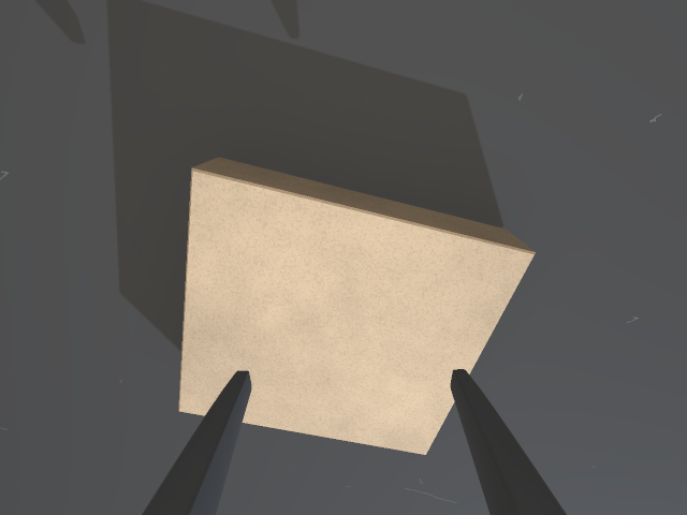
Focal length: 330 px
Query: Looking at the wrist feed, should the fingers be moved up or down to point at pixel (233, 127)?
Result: up
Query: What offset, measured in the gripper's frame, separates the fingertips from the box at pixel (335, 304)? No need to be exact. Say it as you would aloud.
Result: left by one centimetre, then up by one centimetre, then forward by three centimetres
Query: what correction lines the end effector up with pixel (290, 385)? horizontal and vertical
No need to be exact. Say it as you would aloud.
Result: left by three centimetres, then down by three centimetres
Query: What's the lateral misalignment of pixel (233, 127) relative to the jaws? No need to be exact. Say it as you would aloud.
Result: left by five centimetres
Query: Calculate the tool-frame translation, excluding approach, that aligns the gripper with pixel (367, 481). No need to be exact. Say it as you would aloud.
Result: right by one centimetre, then down by fifteen centimetres
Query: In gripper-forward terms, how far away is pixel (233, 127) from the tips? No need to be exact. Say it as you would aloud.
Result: six centimetres
